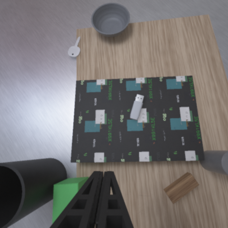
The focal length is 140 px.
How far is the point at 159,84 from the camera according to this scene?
240mm

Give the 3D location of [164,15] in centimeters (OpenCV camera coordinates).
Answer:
(11.5, -22.0, 31.2)

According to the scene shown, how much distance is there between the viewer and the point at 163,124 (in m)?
0.223

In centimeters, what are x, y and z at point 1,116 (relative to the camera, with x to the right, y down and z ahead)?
(-21.9, 0.6, 29.9)

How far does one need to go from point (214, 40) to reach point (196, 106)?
0.167 metres

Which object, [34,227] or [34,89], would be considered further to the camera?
[34,89]

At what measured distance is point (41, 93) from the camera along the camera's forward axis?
0.301 m

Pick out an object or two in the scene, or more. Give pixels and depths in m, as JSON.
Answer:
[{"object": "key", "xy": [74, 49], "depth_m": 0.311}, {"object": "book", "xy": [144, 137], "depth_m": 0.222}, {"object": "block", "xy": [181, 187], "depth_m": 0.209}, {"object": "mug", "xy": [6, 190], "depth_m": 0.215}, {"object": "plug", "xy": [137, 107], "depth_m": 0.227}, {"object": "cylinder", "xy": [226, 163], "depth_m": 0.169}]

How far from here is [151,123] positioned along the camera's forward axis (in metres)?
0.226

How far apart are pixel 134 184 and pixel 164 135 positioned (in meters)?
0.096

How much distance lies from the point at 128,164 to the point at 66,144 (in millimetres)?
120

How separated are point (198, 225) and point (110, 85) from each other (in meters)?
0.263

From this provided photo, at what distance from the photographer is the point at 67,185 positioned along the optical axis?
0.201 meters

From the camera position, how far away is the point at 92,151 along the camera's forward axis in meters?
0.227

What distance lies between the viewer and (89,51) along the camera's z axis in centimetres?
30.9

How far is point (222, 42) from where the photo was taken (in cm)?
27.9
